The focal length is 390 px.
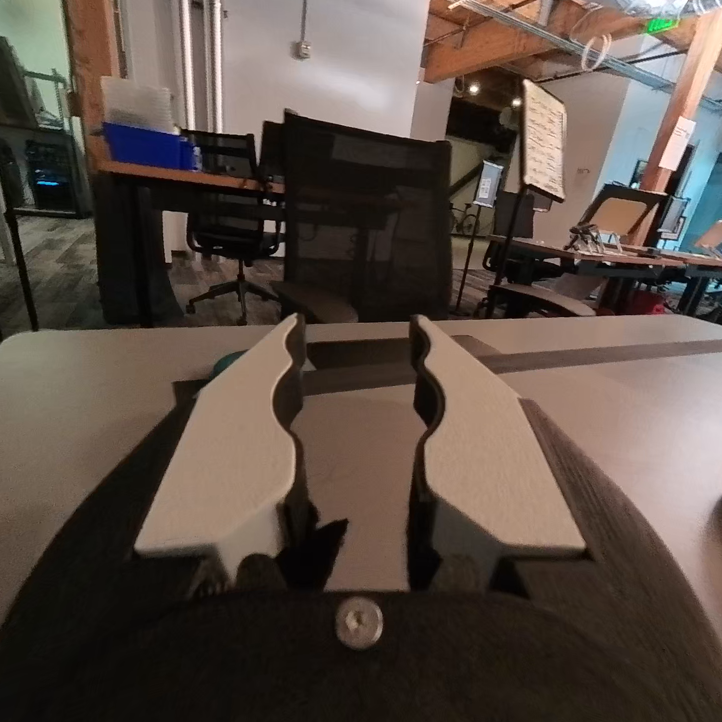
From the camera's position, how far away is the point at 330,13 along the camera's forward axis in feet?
12.437

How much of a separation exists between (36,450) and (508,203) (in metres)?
3.636

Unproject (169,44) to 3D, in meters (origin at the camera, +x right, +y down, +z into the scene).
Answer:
(-1.622, -2.700, 3.302)

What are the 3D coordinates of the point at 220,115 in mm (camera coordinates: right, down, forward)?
(-1292, -2278, 3595)

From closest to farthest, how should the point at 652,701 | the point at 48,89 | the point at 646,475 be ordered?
the point at 652,701 < the point at 646,475 < the point at 48,89

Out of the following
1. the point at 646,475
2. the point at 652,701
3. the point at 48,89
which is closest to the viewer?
the point at 652,701

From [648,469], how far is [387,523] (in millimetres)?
222

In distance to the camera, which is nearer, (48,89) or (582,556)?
(582,556)

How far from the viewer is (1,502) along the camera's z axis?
0.202 metres

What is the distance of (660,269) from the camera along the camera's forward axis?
2742mm

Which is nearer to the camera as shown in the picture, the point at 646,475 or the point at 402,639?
the point at 402,639

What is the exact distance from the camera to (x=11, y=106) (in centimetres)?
156.5

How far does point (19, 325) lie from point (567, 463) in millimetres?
2682

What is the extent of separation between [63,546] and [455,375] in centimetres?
8.7

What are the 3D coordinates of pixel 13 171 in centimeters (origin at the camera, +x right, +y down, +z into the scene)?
(-439.7, -240.9, 495.2)

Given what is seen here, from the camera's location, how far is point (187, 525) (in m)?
0.066

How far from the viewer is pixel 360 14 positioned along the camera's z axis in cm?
389.8

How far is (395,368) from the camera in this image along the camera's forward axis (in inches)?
16.49

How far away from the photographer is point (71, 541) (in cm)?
6.4

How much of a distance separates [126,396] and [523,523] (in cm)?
32.0

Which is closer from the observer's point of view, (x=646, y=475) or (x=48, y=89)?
(x=646, y=475)

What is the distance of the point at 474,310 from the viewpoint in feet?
11.769

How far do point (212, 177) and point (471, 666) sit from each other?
4.901ft
